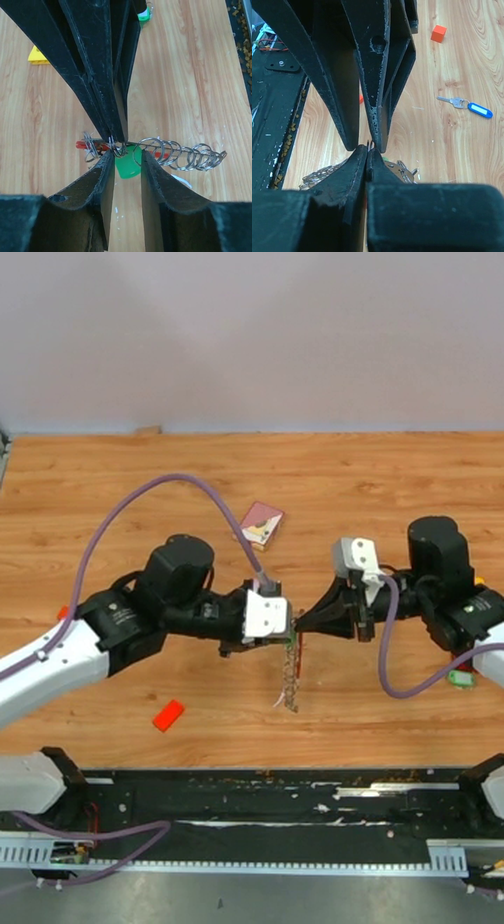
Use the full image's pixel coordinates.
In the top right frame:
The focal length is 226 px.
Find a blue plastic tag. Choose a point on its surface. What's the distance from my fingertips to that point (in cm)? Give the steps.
Where the fingertips would meet: pixel (368, 152), depth ≈ 14.9 cm
Blue plastic tag: pixel (471, 107), depth ≈ 42.6 cm
Forward = object depth - fingertip depth = 42.6 - 14.9 = 27.7 cm
Right of the fingertips ≈ 18.5 cm
Down from the fingertips ≈ -5.1 cm
Total distance = √(forward² + right² + down²) = √(27.7² + 18.5² + (-5.1)²) = 33.7 cm
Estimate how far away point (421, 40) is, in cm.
51.8
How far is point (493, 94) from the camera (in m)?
0.452
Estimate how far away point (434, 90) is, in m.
0.450
